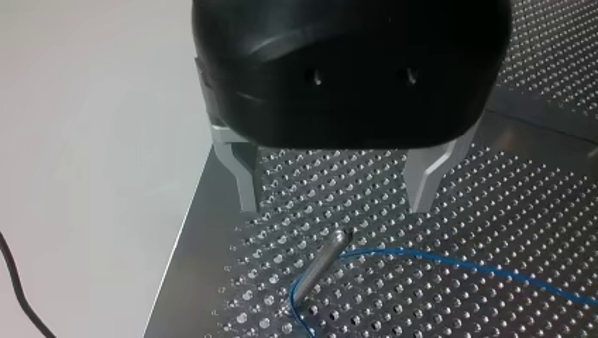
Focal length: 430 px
For this image, determine the depth of the slanted metal post located at (x=319, y=266). 284 mm
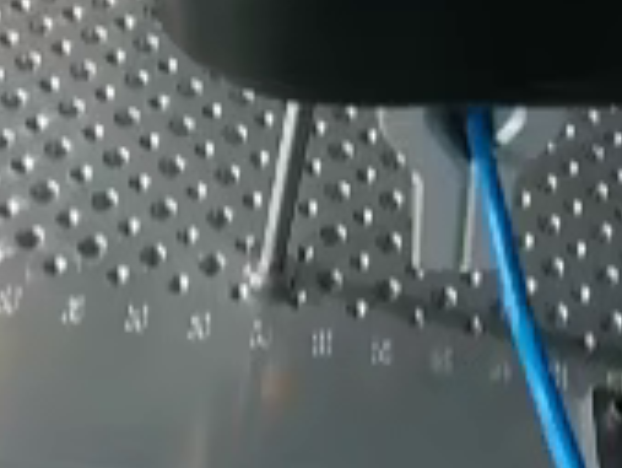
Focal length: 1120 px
For this image, determine the depth of the spot at pixel (x=16, y=285). 364 mm
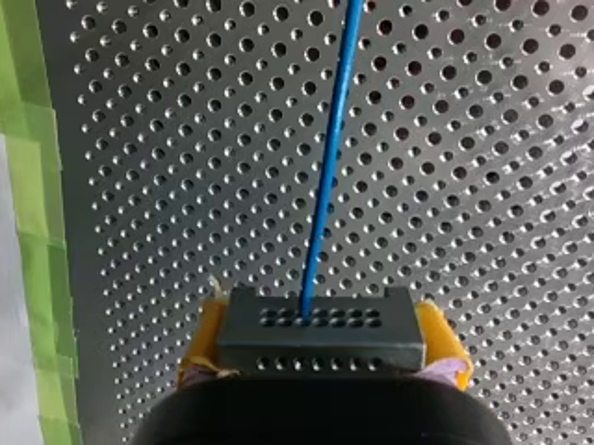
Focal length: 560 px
For this image, determine the depth of the spot at pixel (x=219, y=171). 385 mm
